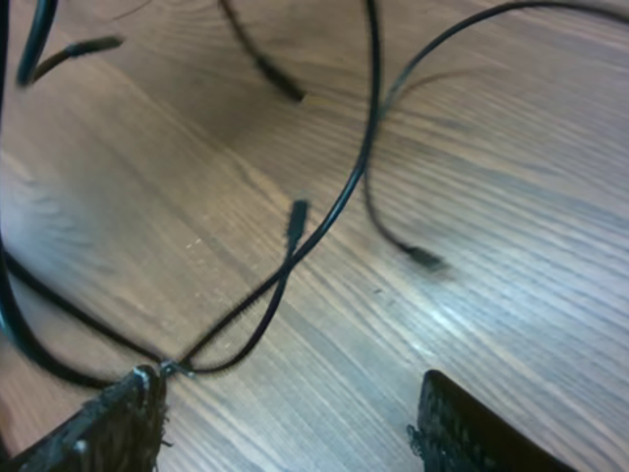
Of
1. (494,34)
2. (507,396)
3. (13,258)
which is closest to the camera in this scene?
(507,396)

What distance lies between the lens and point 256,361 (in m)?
0.34

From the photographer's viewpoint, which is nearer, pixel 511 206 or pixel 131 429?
pixel 131 429

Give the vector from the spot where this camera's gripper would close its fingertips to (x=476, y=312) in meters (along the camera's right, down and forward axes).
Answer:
(0.114, 0.018, 0.198)

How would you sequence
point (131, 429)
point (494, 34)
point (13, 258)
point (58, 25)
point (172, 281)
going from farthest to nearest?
point (58, 25) → point (13, 258) → point (172, 281) → point (494, 34) → point (131, 429)

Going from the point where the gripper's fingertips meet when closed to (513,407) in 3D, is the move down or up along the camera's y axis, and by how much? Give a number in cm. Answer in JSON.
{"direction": "down", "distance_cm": 7.4}

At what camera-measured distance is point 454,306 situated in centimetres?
29.8

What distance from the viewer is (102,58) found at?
0.49 m

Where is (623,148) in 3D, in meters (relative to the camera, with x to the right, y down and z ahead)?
(0.203, -0.058, 0.286)

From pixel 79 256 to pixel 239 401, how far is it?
236 mm

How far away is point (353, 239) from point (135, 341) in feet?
0.72

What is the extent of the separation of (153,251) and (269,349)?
15.2cm

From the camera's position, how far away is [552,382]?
269 millimetres

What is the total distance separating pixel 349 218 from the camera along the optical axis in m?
0.34

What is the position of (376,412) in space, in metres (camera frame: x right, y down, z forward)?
(0.043, 0.123, 0.299)

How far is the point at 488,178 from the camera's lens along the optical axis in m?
0.31

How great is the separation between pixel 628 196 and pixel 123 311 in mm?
411

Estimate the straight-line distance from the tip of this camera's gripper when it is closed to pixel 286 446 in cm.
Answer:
25.2

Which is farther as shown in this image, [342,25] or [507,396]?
[342,25]

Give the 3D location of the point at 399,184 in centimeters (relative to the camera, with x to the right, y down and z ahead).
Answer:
(6.5, -4.0, 33.2)

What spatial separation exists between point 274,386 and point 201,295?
10.2 cm

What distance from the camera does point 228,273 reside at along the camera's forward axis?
36.5 cm

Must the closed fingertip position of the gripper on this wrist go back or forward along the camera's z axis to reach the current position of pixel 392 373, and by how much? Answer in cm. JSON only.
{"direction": "forward", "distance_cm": 20.7}

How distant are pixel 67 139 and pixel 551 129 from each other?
0.49 m

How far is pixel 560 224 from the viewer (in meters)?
0.29

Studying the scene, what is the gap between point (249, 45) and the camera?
0.42 m

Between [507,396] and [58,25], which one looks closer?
[507,396]
